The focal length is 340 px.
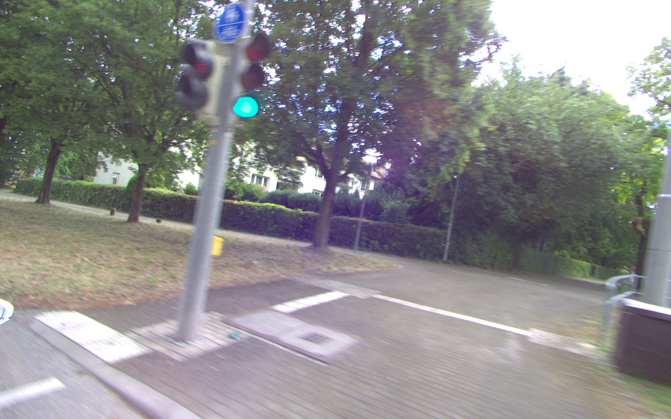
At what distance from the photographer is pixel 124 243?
311 inches

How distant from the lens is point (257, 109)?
3.39 m

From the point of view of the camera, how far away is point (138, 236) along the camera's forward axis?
30.0 ft

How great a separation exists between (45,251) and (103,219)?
771cm

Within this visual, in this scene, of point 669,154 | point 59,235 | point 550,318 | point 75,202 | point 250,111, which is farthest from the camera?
point 75,202

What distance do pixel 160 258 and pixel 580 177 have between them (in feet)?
59.5

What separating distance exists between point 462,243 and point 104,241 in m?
13.8

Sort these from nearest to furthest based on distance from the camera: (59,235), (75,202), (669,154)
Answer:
(669,154) → (59,235) → (75,202)

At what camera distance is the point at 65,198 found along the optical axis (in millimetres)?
25072

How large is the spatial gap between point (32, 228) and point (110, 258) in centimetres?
356

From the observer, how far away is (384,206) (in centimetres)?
1705

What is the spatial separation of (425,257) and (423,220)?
3183mm

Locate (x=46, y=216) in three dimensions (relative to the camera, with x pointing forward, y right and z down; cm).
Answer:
(1116, -940, -7)

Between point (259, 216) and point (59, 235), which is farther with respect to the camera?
point (259, 216)

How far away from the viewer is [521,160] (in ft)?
55.0

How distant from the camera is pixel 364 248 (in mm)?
16541

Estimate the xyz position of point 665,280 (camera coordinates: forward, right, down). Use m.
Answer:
(6.95, 6.62, 1.20)

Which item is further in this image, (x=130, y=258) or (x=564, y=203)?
(x=564, y=203)

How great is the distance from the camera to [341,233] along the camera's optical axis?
17105 mm

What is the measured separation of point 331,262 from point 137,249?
15.8ft

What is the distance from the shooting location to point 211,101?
3444 millimetres

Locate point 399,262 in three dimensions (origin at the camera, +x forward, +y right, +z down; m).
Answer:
(13.18, 2.39, 1.61)

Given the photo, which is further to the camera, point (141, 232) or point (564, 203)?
point (564, 203)
